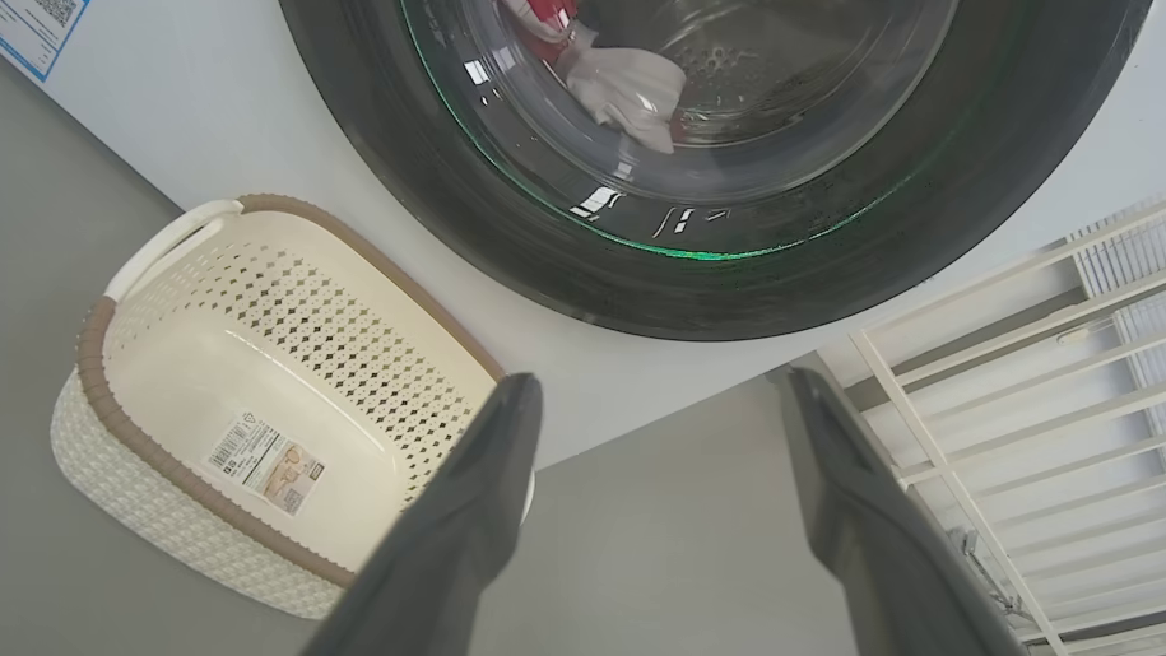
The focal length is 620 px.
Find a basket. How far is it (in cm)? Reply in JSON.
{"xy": [278, 389], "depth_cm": 52.7}
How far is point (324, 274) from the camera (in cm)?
50.8
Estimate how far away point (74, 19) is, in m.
0.419
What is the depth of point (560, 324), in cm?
54.1
